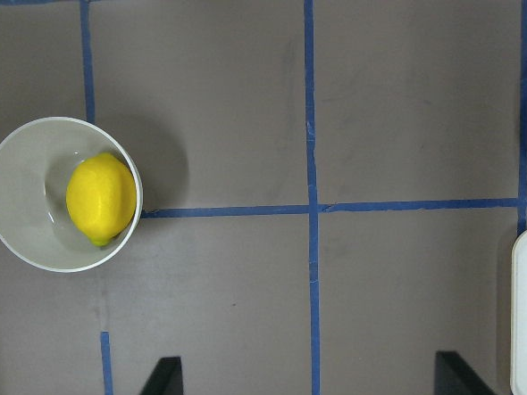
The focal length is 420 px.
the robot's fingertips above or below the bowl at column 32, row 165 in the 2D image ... below
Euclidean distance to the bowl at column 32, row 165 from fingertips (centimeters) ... 40
